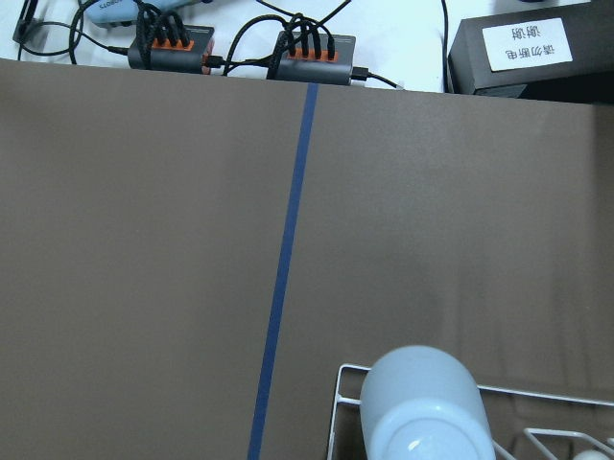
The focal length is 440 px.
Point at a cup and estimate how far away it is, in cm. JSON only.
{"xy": [423, 412], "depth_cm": 20.4}
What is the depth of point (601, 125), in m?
0.386
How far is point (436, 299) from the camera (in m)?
0.371
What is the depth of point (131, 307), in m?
0.393
